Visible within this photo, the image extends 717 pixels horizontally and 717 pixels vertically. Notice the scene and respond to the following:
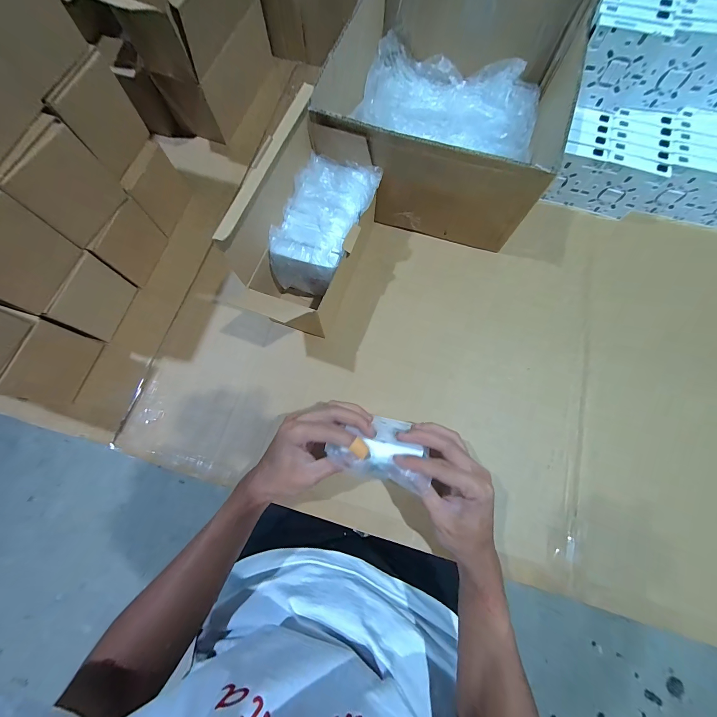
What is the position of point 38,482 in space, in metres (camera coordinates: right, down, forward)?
(-1.156, 0.447, 1.096)

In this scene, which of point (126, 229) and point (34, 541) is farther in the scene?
point (34, 541)

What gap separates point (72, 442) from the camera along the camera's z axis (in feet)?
3.644

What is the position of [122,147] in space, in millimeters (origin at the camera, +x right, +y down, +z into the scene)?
(-305, -273, 392)

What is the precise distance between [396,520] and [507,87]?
67.6 centimetres

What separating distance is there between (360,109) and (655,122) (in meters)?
0.438

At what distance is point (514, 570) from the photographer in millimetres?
363

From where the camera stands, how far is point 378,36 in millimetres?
496

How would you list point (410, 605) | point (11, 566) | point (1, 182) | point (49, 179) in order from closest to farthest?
point (1, 182) → point (49, 179) → point (410, 605) → point (11, 566)

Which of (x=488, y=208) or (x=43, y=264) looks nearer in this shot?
(x=43, y=264)

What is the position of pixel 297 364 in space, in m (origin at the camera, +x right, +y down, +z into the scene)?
(-0.088, 0.009, 0.438)

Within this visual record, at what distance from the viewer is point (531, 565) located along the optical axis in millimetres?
365

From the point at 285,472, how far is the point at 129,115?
487mm

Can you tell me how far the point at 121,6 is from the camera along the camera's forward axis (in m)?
0.370

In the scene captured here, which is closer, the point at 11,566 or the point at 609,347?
the point at 609,347

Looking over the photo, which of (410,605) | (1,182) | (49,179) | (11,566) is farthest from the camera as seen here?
(11,566)

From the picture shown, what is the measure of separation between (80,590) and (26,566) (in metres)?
0.237

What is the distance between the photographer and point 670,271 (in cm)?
46.8

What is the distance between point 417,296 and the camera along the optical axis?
46.8cm

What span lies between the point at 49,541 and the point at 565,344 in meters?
1.653

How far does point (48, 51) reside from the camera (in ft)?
0.989

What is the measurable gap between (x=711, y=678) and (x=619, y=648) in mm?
273

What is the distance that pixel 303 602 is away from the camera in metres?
0.364
